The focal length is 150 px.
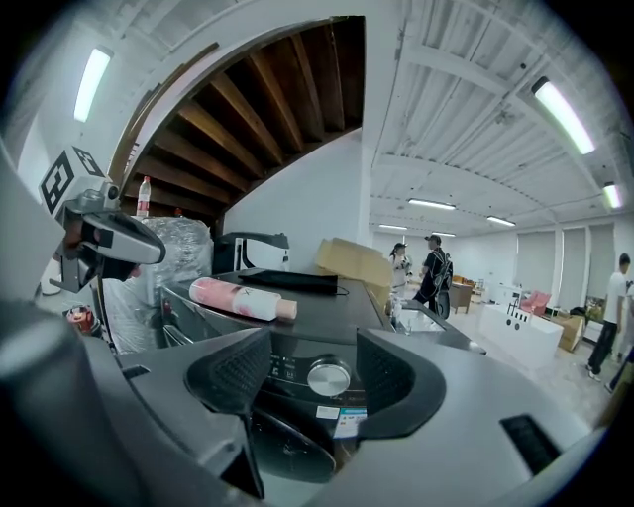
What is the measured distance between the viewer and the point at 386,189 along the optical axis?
10.545 feet

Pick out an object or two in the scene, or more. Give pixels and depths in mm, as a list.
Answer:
- dial (328, 376): 183 mm

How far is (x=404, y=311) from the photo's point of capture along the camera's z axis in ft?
3.708

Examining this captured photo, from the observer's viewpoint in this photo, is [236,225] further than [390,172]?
No

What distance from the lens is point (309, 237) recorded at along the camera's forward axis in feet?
5.562

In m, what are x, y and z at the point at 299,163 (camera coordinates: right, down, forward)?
(-0.181, -1.068, 1.592)

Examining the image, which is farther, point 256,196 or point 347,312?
point 256,196

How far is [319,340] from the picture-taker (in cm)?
21.0

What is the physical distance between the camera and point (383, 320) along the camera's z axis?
220 mm

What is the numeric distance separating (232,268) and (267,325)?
46.95 inches

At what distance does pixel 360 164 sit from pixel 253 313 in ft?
6.092

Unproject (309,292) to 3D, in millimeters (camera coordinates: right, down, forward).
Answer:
(-17, 119, 460)

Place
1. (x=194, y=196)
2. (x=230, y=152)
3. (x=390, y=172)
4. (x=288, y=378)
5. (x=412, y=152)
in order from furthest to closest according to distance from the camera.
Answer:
(x=390, y=172)
(x=412, y=152)
(x=194, y=196)
(x=230, y=152)
(x=288, y=378)

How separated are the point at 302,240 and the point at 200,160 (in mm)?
1288

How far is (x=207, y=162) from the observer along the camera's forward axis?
1.042 meters

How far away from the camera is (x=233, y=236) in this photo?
4.042 feet

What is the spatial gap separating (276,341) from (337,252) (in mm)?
919

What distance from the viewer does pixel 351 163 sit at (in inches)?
61.12
